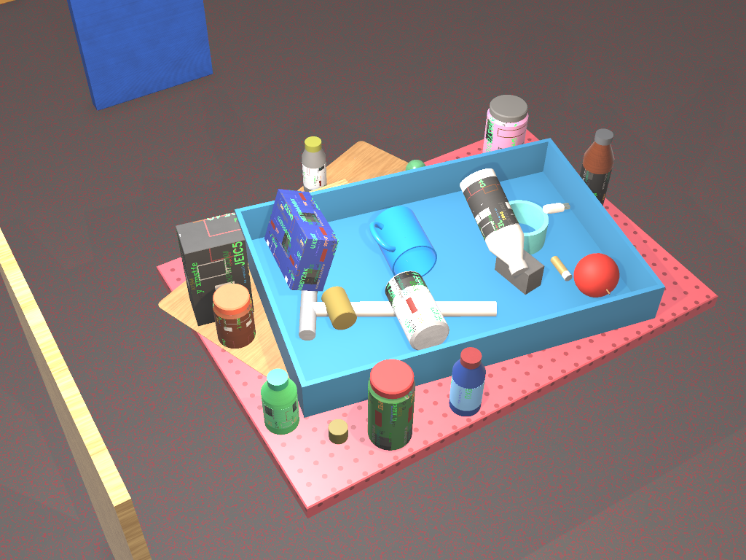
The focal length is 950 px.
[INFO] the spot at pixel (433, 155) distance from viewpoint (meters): 3.05
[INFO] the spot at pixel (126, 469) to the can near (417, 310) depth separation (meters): 0.76
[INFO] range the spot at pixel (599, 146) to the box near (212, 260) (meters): 0.69
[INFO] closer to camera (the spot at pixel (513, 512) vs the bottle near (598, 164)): bottle near (598, 164)
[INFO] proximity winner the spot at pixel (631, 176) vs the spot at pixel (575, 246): spot at pixel (575, 246)
